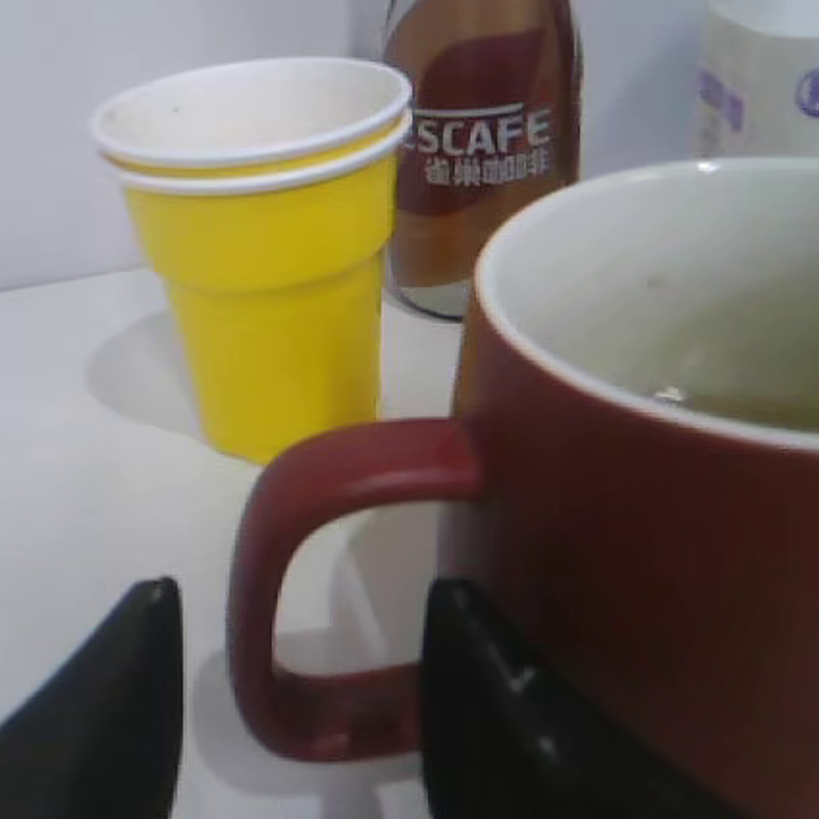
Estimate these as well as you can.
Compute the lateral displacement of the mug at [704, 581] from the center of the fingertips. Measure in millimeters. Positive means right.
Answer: 38
